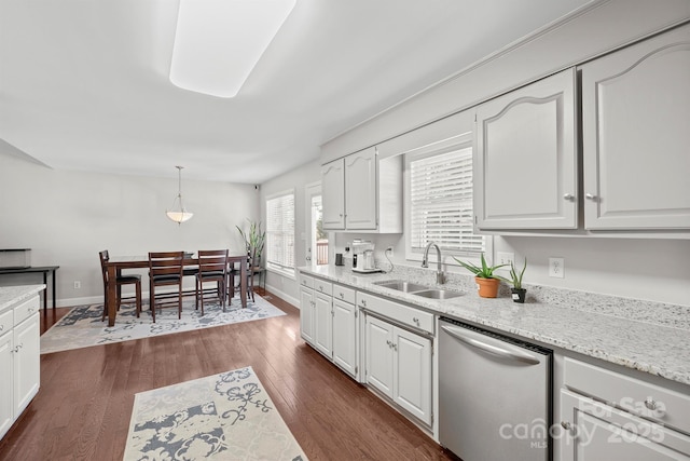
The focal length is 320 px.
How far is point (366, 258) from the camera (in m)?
3.209
